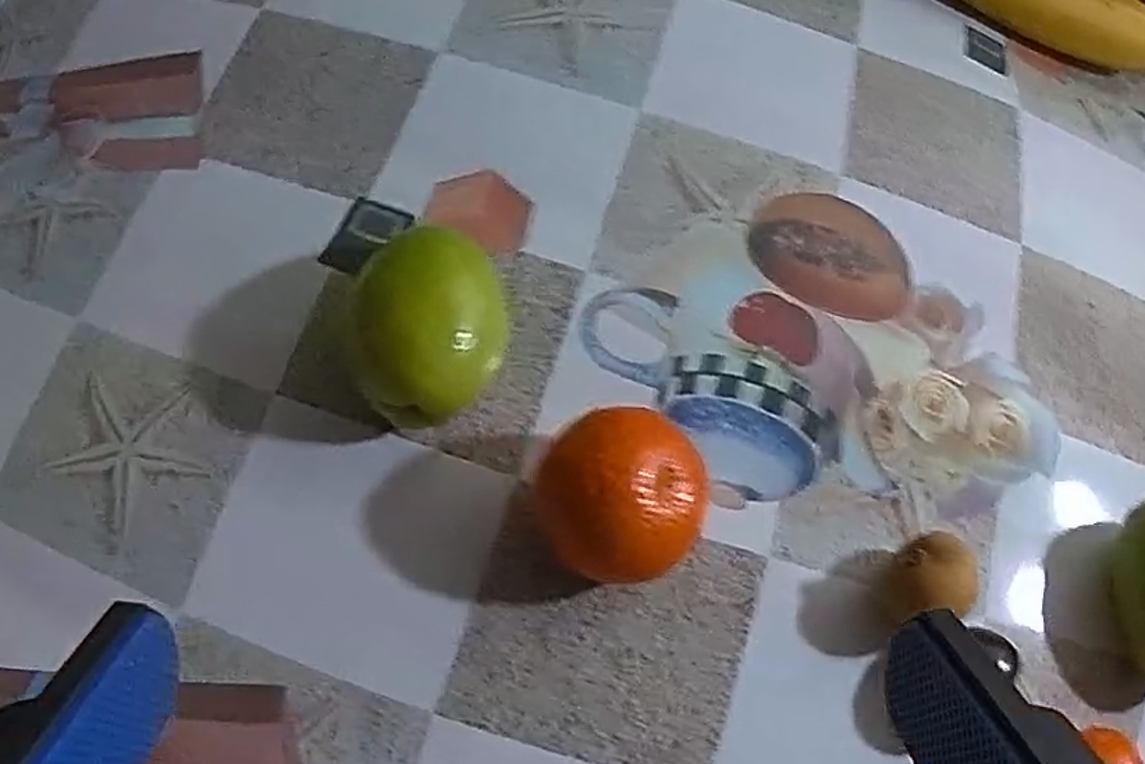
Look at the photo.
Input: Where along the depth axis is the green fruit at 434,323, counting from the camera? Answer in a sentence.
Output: The green fruit at 434,323 sits 0.19 m from the camera.
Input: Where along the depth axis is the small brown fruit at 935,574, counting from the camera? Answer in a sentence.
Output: The small brown fruit at 935,574 sits 0.18 m from the camera.
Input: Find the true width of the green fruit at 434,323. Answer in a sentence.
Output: The green fruit at 434,323 has a width of 0.04 m.
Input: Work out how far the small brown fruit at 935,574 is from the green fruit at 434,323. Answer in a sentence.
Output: The distance of the small brown fruit at 935,574 from the green fruit at 434,323 is about 0.13 m.
